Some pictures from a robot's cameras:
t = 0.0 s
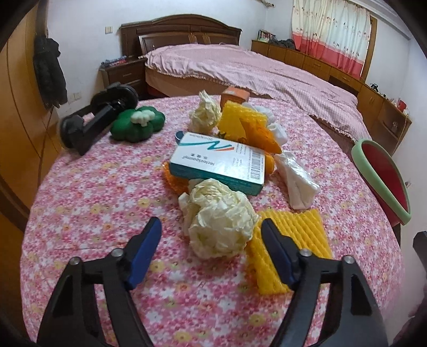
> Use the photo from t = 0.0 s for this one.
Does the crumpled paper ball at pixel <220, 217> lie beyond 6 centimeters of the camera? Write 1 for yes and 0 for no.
1
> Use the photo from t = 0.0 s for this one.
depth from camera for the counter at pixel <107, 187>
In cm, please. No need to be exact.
17 centimeters
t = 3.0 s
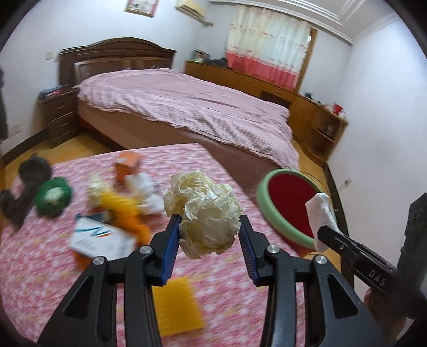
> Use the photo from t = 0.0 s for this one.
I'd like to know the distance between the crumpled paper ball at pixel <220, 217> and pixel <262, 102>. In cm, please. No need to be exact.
36 centimeters
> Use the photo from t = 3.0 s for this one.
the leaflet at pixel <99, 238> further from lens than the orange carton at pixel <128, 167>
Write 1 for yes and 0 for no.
0
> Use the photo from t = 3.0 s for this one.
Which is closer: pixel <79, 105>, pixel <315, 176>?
Pixel <79, 105>
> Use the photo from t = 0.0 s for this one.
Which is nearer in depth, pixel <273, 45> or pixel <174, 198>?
Pixel <174, 198>
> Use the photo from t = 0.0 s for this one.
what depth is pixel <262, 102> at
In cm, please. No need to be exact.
37 centimeters
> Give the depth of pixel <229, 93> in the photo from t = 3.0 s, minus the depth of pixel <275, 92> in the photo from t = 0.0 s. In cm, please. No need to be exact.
96 centimeters
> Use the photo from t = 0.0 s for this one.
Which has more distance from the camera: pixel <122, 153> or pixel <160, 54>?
Pixel <160, 54>
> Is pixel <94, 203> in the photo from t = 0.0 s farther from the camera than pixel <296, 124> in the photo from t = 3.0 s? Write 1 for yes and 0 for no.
0
